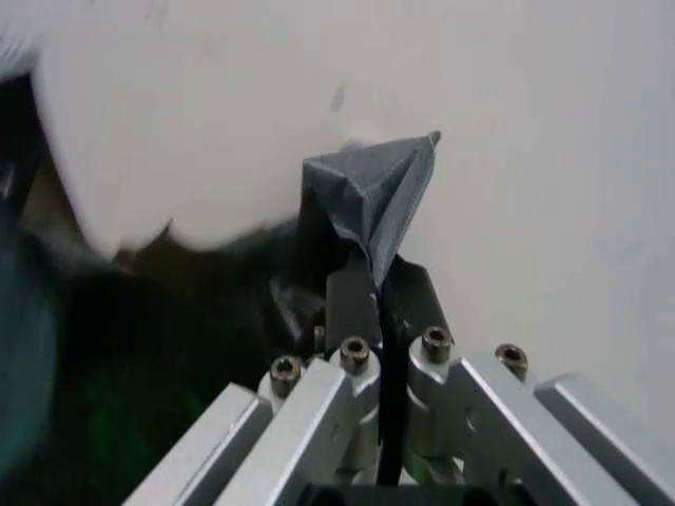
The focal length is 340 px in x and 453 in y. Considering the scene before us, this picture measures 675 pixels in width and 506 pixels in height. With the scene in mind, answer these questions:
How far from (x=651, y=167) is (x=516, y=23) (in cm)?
23.4

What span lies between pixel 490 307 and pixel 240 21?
18.26 inches

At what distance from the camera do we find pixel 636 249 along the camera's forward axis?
460mm

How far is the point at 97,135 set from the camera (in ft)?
1.624

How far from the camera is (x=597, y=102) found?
0.464 meters

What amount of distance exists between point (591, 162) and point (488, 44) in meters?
0.186

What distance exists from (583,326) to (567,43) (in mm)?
293

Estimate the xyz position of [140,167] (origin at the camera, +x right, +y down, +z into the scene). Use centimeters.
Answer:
(-28.1, -9.6, 49.3)

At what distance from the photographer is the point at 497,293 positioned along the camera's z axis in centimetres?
46.8

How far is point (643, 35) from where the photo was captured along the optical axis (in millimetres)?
462

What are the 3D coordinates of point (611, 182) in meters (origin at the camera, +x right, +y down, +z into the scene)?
(0.379, -0.075, 0.462)

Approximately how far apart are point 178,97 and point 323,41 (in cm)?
21.6

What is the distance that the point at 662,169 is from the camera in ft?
1.506

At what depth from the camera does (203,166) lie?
1.604 feet

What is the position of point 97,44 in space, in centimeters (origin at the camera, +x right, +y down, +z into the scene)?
(-34.6, -23.1, 49.4)

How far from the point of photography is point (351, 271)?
0.117 meters

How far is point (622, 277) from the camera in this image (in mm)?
460

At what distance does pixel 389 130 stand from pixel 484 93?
5.38 inches
